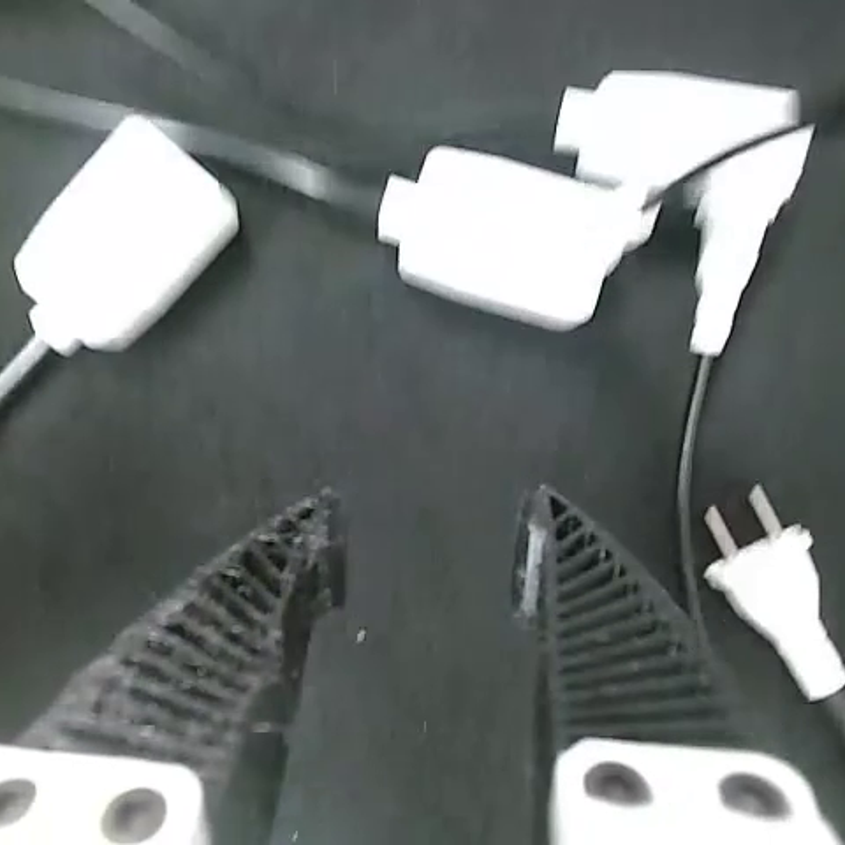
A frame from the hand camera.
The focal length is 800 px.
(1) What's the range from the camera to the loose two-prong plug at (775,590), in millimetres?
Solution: It's about 199 millimetres away.
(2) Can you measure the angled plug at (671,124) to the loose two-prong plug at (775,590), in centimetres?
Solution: The distance is about 11.6 centimetres.
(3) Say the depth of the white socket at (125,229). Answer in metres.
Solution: It's about 0.190 metres away.
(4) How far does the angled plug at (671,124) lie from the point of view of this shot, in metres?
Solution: It's about 0.185 metres away.
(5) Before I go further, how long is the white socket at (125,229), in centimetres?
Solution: 5.9 centimetres end to end.
